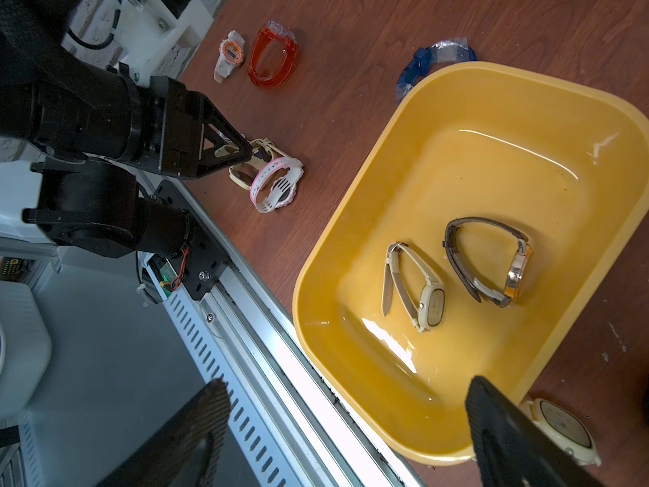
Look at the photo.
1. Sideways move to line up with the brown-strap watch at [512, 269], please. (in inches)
4.3 right
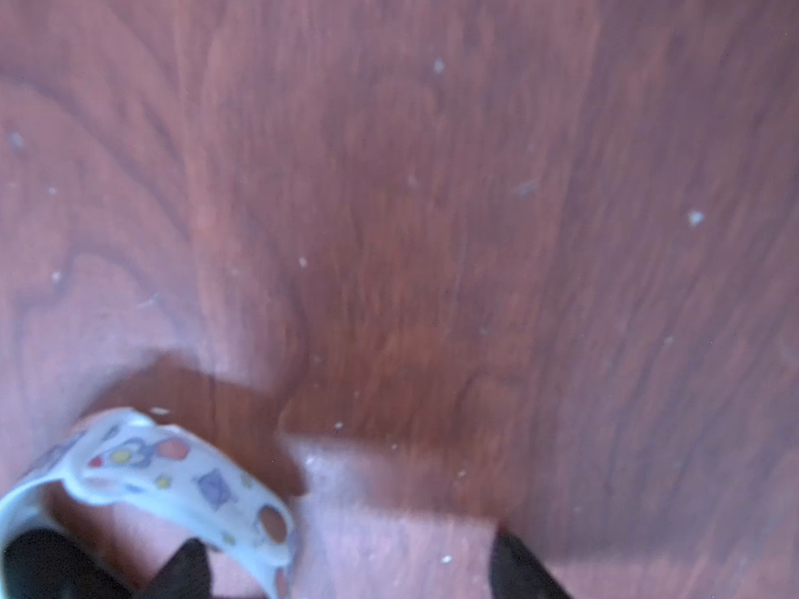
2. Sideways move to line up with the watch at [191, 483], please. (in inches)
1.2 left
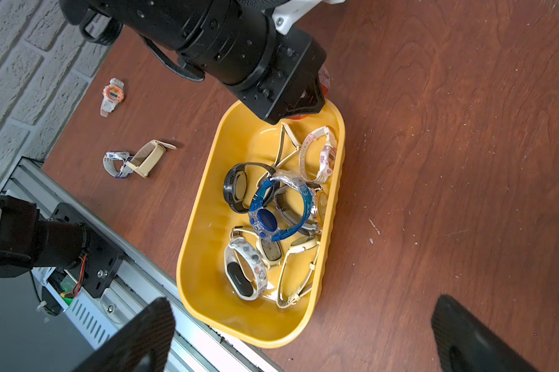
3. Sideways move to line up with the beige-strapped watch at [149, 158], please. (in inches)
9.7 left
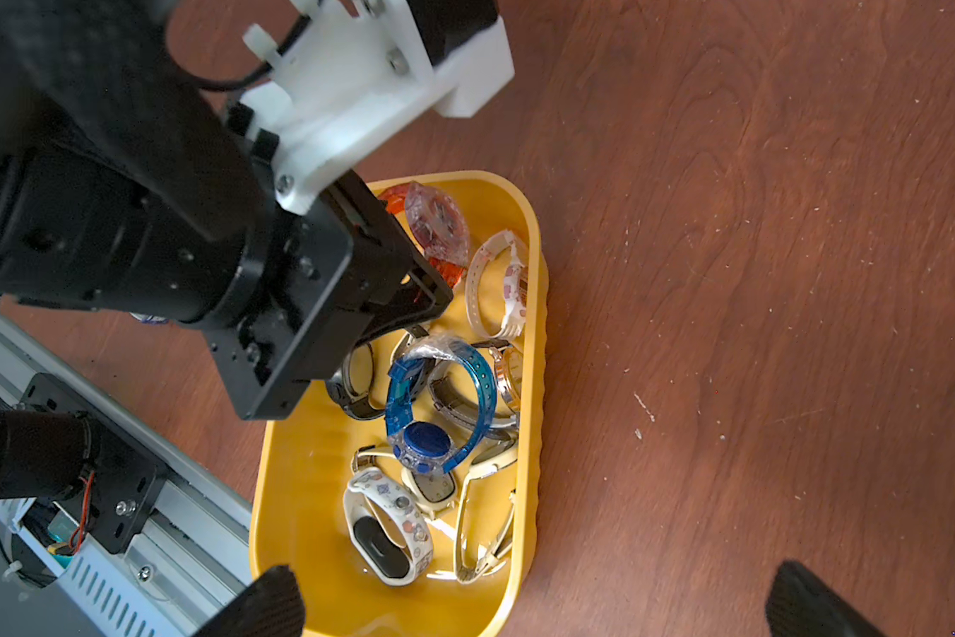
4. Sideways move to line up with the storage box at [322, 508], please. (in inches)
5.3 left
